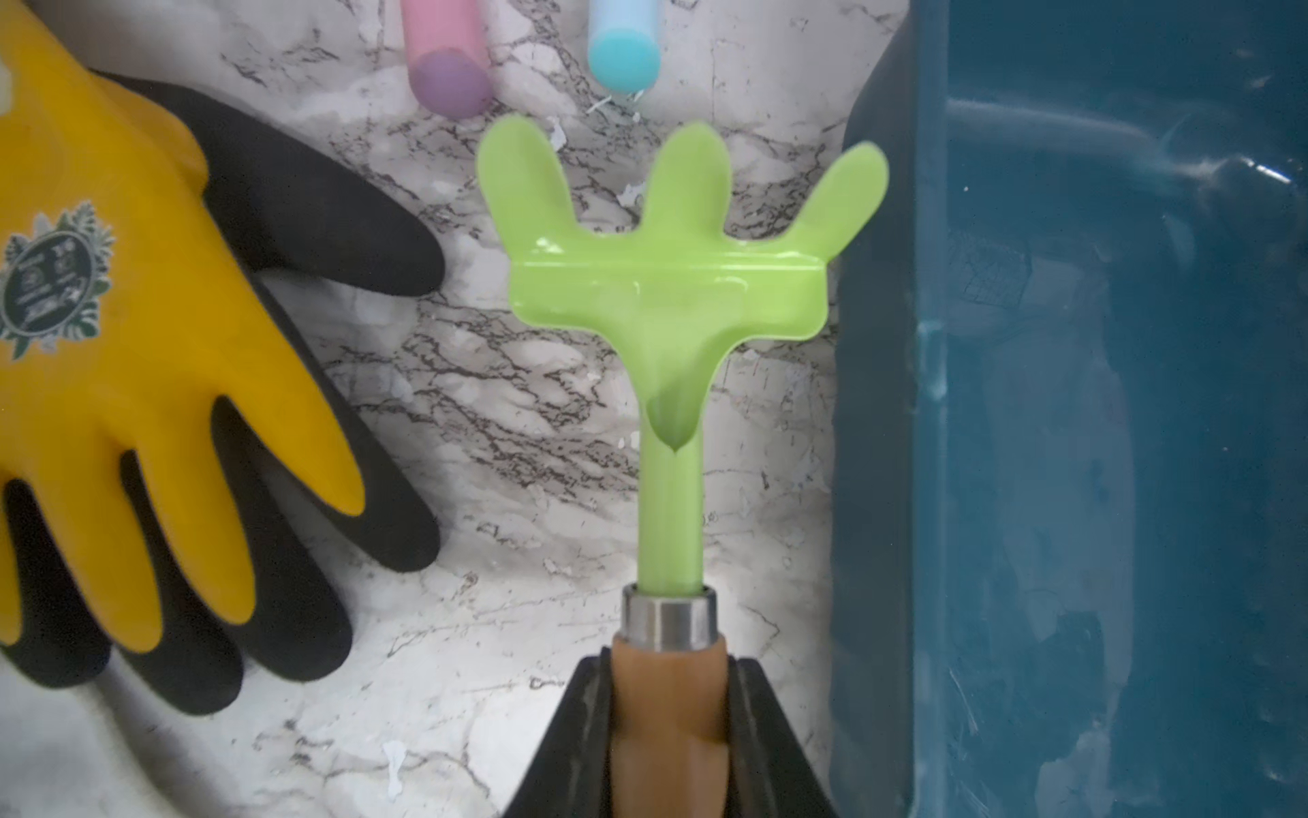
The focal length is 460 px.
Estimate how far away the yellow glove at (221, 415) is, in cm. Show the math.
Real size ≈ 16.6 cm
Edge pixels: (221, 105), (221, 705)
Apparent size = 705 − 105 = 600 px
Distance = focal length × real size / apparent size = 460 × 16.6 / 600 = 12.7 cm
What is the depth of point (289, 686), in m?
0.140
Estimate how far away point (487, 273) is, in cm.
16.0
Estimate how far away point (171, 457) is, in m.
0.119
